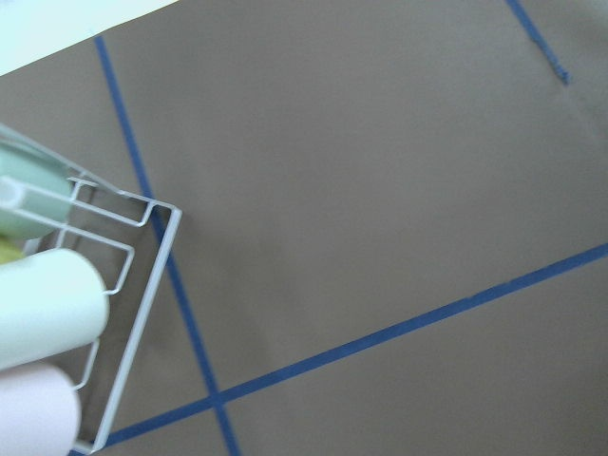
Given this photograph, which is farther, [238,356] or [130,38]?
[130,38]

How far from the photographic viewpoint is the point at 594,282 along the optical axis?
363 millimetres

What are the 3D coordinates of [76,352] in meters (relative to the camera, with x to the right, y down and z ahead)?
(-0.206, 0.110, 0.398)

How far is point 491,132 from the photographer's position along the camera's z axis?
0.401 metres

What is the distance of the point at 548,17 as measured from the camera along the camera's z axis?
1.373 feet

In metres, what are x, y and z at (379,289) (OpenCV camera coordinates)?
(0.065, 0.051, 0.382)

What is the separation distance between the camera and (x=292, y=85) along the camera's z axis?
1.428 feet

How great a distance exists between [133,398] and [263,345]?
0.124 meters

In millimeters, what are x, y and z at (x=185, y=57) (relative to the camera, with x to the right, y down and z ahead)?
(-123, -179, 457)

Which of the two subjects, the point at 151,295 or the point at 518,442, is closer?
the point at 518,442

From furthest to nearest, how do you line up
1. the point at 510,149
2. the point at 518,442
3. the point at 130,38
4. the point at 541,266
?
the point at 130,38 > the point at 510,149 > the point at 541,266 > the point at 518,442

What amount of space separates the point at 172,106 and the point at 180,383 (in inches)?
10.48

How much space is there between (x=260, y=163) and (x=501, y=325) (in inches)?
10.03

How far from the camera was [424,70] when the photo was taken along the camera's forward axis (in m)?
0.422

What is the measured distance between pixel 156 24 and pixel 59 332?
341 millimetres

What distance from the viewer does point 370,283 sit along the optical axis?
15.13 inches

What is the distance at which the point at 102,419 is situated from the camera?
0.384m

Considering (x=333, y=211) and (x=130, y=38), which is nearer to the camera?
(x=333, y=211)

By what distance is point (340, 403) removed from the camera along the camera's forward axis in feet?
1.201

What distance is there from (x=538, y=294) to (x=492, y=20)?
0.863ft

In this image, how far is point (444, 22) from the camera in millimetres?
431

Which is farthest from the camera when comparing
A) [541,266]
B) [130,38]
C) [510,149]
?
[130,38]

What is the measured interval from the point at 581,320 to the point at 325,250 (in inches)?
8.55
